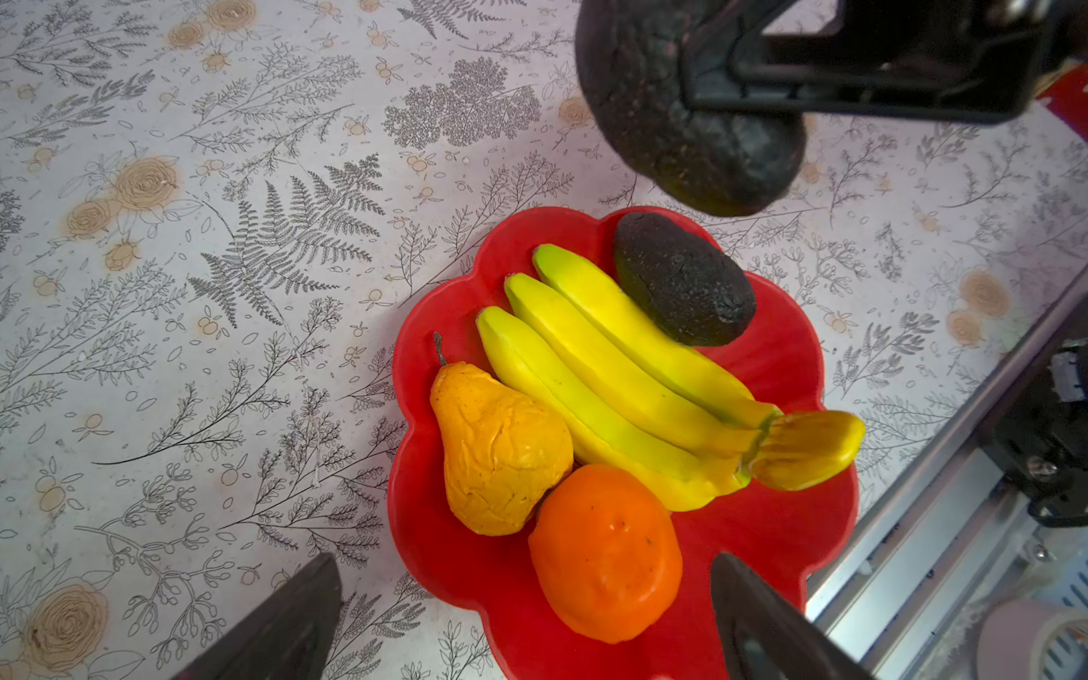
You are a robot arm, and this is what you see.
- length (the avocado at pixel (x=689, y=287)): 86 mm
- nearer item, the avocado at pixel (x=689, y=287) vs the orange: the orange
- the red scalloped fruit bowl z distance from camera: 202 mm
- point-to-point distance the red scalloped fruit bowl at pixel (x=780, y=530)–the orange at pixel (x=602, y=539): 108 mm
